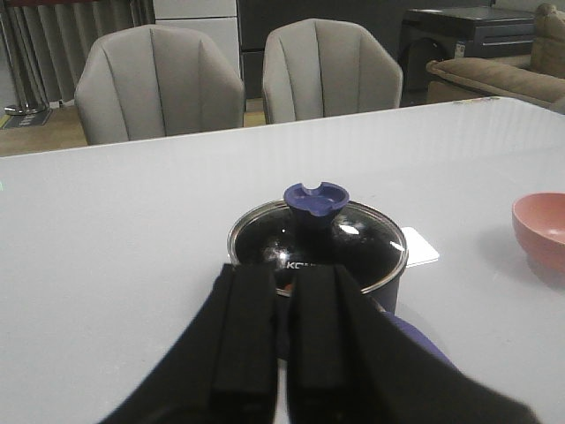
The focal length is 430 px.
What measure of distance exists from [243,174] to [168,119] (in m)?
0.74

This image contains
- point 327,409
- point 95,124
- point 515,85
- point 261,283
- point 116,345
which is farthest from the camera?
point 515,85

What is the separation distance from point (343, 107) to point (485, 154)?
2.429 ft

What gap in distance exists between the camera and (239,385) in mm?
70

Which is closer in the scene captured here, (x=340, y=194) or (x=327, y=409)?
(x=327, y=409)

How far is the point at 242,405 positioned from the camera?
0.228ft

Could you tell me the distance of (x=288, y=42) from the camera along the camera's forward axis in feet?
4.63

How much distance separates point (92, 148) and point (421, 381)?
96.6cm

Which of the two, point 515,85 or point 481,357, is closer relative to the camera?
point 481,357

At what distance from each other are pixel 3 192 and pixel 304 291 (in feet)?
2.67

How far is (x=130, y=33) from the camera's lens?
1.33 metres

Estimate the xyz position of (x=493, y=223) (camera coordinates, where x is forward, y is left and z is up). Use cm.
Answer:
(60.0, -29.0, -4.3)

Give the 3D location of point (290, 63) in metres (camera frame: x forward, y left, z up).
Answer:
(1.422, -0.025, 0.424)

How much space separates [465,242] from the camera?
0.57 m

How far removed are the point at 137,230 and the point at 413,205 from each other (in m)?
0.41

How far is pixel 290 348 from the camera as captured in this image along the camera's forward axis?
0.290 ft

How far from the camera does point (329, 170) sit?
0.79 metres

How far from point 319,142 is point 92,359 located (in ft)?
2.01

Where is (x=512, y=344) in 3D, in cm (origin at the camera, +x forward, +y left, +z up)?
(41.8, -21.9, -14.6)

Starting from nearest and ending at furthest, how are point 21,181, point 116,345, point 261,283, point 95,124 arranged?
point 261,283 → point 116,345 → point 21,181 → point 95,124

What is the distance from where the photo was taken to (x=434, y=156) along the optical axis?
32.28 inches

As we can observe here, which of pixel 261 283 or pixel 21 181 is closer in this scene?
pixel 261 283

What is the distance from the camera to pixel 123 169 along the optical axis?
0.83 meters
